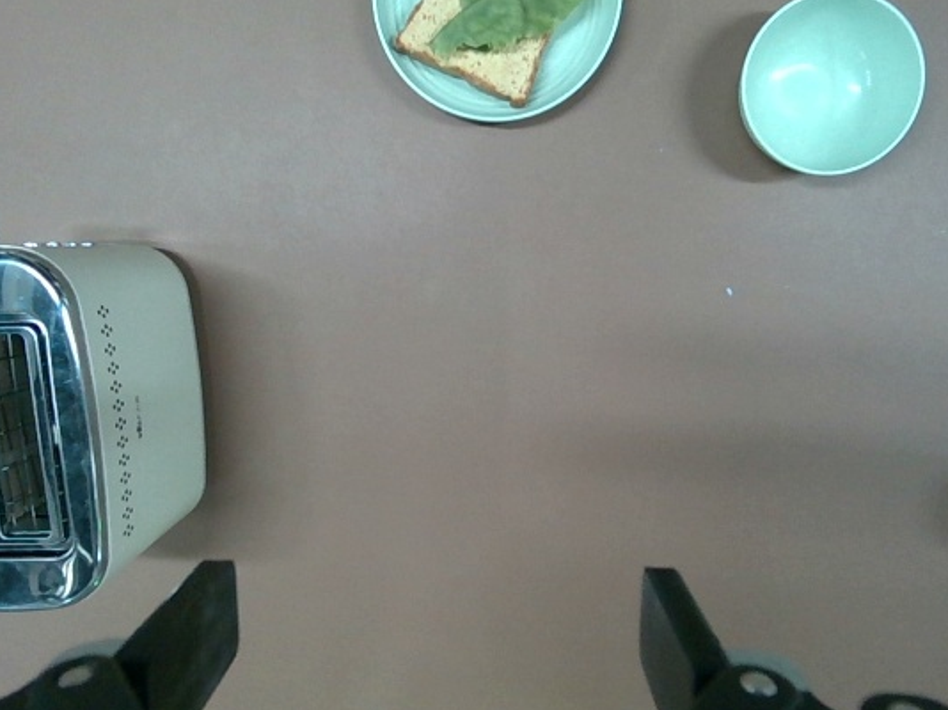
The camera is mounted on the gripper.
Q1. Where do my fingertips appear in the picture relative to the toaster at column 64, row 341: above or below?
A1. below

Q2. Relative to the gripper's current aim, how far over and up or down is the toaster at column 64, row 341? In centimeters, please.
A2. 26.1cm to the left, 4.0cm up

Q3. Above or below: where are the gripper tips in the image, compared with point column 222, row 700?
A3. above

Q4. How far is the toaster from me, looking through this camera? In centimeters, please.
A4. 44.2cm

